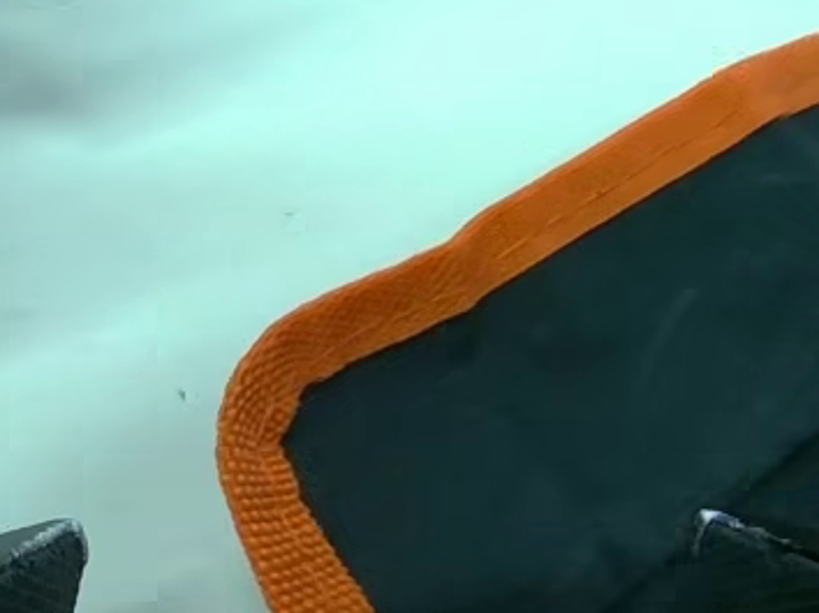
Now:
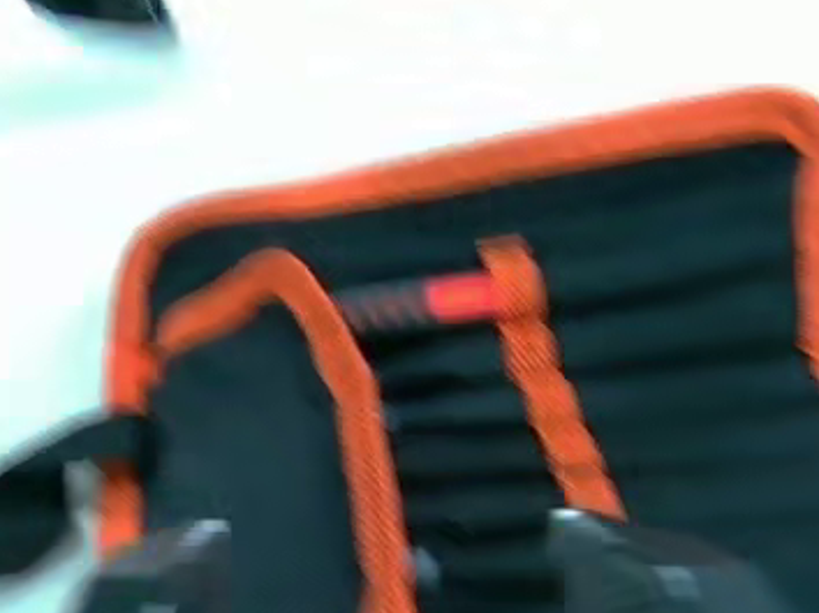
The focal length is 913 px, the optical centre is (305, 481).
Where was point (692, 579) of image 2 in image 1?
on the gripper
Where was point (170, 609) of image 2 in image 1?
on the gripper
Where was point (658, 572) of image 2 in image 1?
on the gripper
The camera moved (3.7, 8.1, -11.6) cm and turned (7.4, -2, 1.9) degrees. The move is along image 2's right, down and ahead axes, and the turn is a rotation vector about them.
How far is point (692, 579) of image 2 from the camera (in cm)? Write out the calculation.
Match in image 1: it moves with the camera, so can't triangulate
Estimated depth ≈ 7.2 cm
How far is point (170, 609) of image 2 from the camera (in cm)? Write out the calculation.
Match in image 1: it moves with the camera, so can't triangulate
Estimated depth ≈ 7.3 cm
